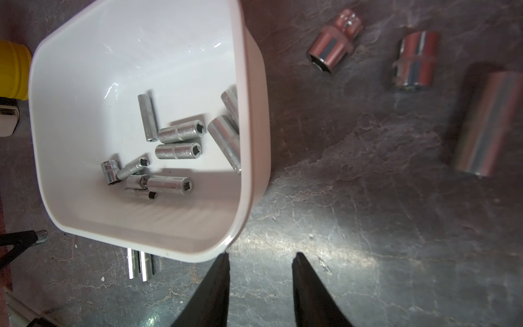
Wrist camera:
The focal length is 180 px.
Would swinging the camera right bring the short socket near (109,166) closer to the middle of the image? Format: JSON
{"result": "no"}

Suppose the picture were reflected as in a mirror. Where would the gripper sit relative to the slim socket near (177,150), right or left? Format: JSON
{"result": "left"}

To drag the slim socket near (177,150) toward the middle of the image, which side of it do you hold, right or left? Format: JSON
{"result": "right"}

